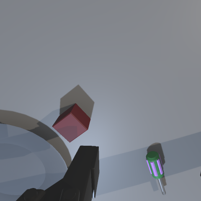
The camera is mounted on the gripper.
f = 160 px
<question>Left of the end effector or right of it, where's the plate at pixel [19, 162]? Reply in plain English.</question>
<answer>Aligning the TCP with the plate at pixel [19, 162] requires a shift to the left.</answer>
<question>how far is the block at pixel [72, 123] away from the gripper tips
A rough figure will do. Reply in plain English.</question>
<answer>The straight-line distance between the gripper tips and the block at pixel [72, 123] is 13 centimetres.</answer>
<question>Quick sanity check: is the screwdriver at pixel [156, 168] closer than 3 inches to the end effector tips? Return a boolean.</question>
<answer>false</answer>
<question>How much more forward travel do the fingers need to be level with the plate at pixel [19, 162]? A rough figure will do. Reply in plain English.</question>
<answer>The axial distance from the jaws to the plate at pixel [19, 162] is 12 centimetres.</answer>
